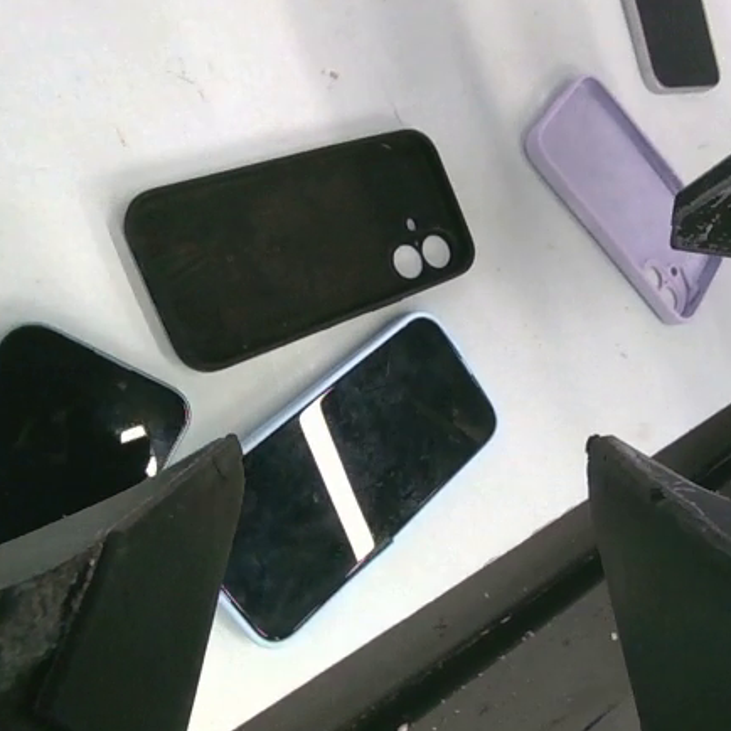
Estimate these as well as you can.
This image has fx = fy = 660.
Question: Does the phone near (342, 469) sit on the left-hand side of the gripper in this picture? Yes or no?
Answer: Yes.

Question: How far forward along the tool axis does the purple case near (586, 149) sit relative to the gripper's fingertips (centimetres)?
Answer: Around 26.3 centimetres forward.

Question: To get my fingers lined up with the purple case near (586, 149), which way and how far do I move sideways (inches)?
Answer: I'd say 4.0 inches to the right.

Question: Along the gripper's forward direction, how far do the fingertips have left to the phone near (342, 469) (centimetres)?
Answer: 6.3 centimetres in the pointing direction.

